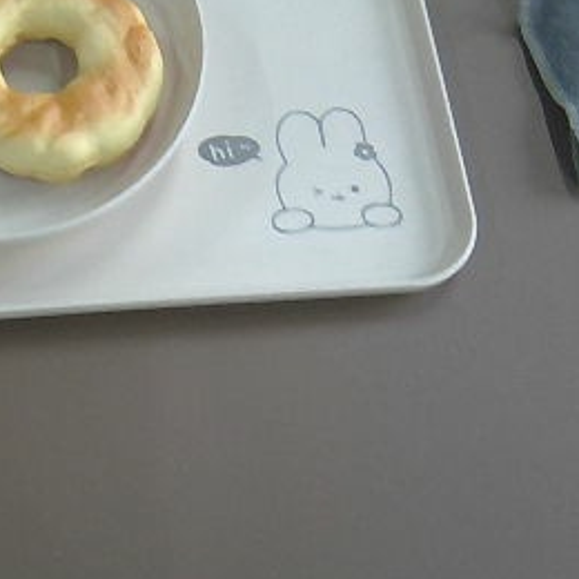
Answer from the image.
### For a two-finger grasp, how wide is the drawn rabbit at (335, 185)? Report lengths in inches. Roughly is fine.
Around 2 in.

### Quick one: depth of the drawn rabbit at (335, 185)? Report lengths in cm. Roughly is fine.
Around 47 cm.

